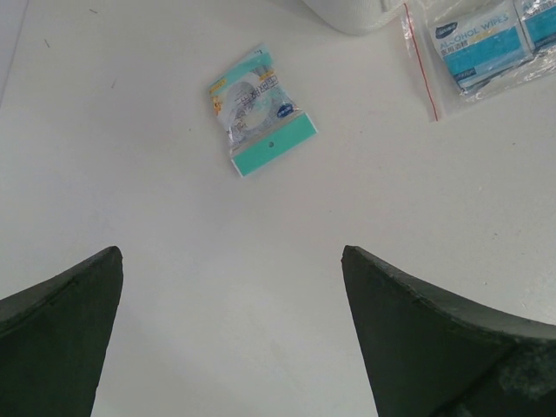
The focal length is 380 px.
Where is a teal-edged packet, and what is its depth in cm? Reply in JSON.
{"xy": [266, 123], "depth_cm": 32.8}
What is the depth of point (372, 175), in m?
0.304
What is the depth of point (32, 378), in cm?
8.4
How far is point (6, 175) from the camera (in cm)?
50.4
